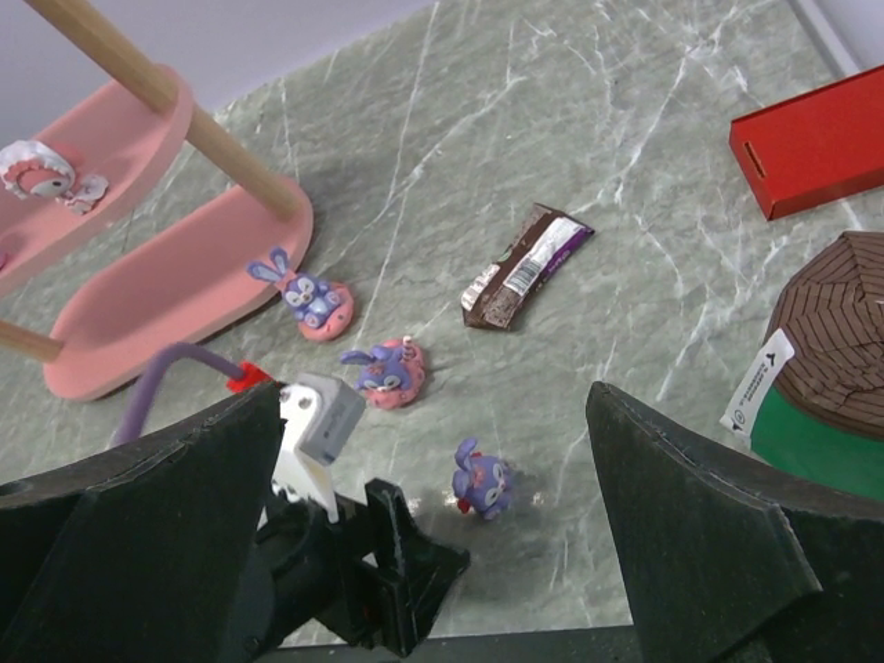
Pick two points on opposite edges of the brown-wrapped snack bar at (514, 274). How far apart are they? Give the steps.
Real size ≈ 12.4 cm
Endpoints: (469, 326), (567, 215)
Size in pixels = √((567 − 469)² + (326 − 215)²) = 148 px
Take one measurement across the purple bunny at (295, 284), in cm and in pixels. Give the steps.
Real size ≈ 7.4 cm
Endpoints: (272, 262), (329, 316)
Size in pixels = √((329 − 272)² + (316 − 262)²) = 79 px
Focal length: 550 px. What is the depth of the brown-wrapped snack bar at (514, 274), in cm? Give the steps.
Depth = focal length × real size ÷ size in pixels = 550 × 12.4 ÷ 148 = 46.1 cm
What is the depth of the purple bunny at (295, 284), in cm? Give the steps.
Depth = focal length × real size ÷ size in pixels = 550 × 7.4 ÷ 79 = 51.5 cm
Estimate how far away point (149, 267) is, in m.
0.657
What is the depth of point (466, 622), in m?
0.378
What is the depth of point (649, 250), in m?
0.433
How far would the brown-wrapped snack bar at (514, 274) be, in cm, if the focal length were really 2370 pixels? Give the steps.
Depth = focal length × real size ÷ size in pixels = 2370 × 12.4 ÷ 148 = 198.6 cm
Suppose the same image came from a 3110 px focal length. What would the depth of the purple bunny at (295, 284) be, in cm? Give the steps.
Depth = focal length × real size ÷ size in pixels = 3110 × 7.4 ÷ 79 = 291.3 cm
